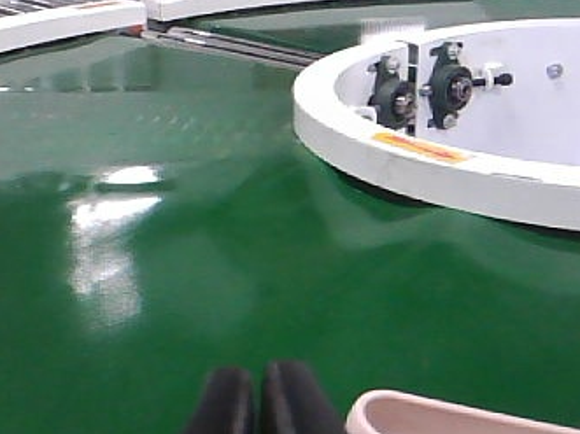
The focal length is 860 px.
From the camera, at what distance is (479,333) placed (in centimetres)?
47.1

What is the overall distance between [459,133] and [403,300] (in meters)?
0.621

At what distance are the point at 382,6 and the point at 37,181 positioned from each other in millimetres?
942

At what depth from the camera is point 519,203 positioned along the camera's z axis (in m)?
0.588

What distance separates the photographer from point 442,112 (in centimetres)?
105.6

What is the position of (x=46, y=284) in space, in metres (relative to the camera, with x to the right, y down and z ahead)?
(-0.150, 0.042, 0.529)

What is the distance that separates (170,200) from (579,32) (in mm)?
659

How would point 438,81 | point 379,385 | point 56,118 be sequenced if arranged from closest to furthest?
point 379,385 < point 56,118 < point 438,81

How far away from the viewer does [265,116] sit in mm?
865

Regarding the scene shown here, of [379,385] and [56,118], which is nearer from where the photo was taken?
[379,385]

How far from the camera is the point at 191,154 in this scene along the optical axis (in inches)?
29.79

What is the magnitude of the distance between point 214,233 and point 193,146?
19.6cm

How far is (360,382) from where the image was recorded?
0.430 meters

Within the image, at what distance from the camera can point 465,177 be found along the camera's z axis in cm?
60.2

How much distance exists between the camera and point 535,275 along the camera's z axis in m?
0.532

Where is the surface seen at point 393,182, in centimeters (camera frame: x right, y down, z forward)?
(7.6, -2.5, 64.5)

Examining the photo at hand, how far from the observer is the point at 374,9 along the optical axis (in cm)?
148.5

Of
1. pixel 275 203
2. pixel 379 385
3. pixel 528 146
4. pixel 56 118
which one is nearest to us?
pixel 379 385

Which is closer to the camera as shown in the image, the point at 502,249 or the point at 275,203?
the point at 502,249

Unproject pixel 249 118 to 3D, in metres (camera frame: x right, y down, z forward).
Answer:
(-0.040, -0.099, 0.860)

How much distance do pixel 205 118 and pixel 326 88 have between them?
0.130 metres

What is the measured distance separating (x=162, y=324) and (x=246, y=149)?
312mm

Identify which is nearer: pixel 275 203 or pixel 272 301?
pixel 272 301
